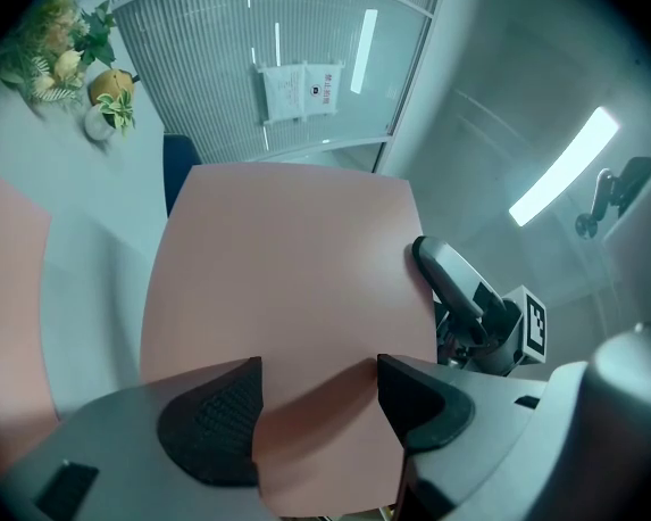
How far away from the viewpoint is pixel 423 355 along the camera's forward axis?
0.326 ft

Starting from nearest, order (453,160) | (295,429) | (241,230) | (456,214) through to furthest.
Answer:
(295,429) < (241,230) < (453,160) < (456,214)

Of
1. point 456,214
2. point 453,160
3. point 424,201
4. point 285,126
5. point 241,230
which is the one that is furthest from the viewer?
point 424,201

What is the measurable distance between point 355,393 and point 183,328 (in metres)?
0.115

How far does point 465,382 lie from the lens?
43 mm

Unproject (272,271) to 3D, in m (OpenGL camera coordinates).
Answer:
(-0.033, -0.006, -0.102)

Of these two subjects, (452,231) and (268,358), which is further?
(452,231)

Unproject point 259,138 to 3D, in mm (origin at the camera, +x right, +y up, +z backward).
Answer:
(-412, 789, -941)

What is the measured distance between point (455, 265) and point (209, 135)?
1.226 metres

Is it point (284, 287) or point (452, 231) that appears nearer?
point (284, 287)

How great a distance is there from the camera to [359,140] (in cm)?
131.5

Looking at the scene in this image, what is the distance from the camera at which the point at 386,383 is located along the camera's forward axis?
0.239 feet

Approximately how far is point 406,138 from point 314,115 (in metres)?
1.101

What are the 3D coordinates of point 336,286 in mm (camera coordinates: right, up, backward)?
(7, -16, -104)

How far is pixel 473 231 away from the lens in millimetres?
1898

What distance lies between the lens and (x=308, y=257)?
0.350 feet

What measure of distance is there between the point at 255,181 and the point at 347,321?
118 mm

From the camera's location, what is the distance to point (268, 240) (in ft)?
0.351

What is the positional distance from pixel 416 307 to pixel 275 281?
0.095m

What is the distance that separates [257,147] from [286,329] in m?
1.267

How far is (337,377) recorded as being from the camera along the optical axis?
0.087 meters

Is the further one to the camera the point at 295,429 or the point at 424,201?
the point at 424,201

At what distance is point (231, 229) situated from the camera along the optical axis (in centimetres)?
10.6
